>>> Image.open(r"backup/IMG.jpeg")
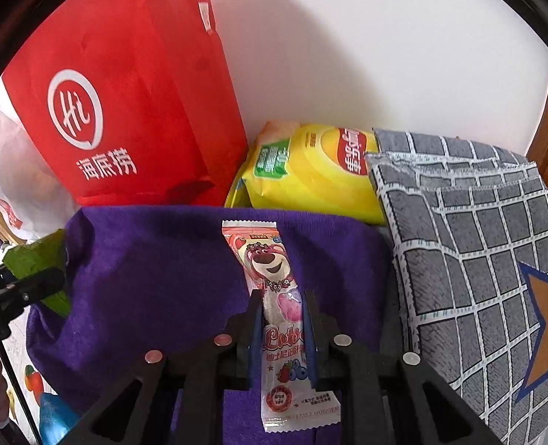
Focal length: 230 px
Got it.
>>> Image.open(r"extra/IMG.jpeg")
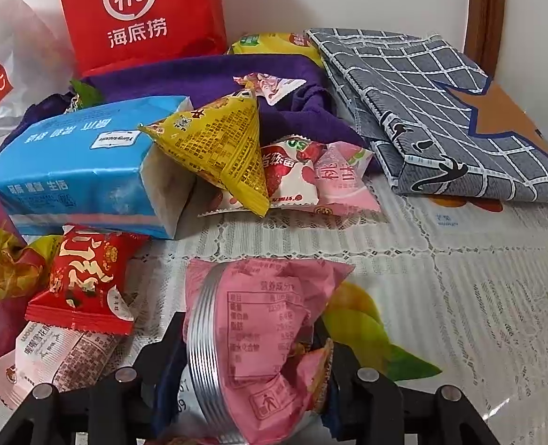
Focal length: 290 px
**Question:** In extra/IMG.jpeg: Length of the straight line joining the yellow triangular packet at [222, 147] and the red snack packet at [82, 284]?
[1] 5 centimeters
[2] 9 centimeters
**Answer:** [2] 9 centimeters

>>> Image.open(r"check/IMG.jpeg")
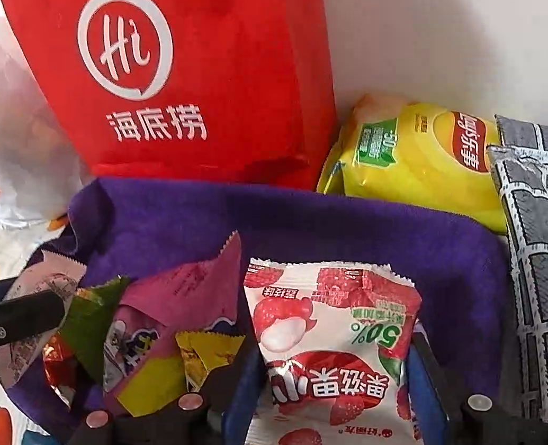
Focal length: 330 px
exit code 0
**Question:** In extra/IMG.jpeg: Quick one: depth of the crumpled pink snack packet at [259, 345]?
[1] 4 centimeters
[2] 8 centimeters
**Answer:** [2] 8 centimeters

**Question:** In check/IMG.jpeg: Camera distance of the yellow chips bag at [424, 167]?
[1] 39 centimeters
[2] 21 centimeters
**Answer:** [2] 21 centimeters

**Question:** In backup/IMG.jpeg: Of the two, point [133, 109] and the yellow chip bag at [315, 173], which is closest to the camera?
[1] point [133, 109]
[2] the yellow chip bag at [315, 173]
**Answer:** [1] point [133, 109]

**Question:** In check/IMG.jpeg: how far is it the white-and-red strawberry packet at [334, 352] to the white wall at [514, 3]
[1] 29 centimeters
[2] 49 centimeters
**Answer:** [1] 29 centimeters

